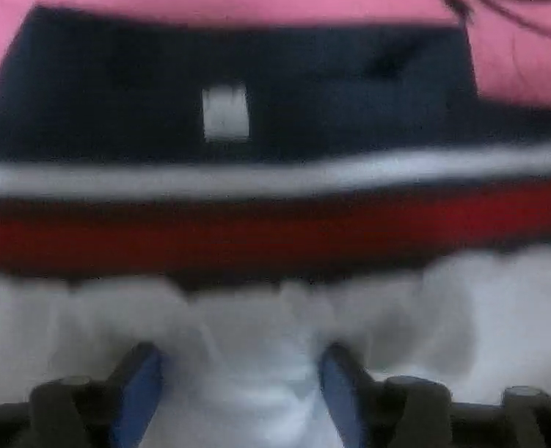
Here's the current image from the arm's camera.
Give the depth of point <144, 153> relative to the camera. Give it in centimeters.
Approximately 16.0 cm
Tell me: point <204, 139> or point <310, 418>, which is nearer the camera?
Point <310, 418>
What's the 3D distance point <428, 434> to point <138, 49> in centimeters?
Approximately 15.2 cm
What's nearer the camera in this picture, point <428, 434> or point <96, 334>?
Point <428, 434>
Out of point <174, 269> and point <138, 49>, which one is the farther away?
Point <138, 49>
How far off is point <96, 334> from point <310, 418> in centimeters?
Approximately 5.9 cm
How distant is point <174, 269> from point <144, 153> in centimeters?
Approximately 3.6 cm
